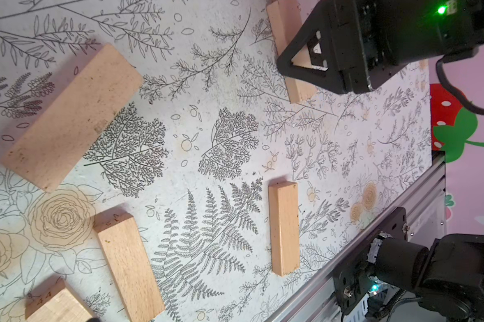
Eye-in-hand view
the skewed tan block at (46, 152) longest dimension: 87 mm
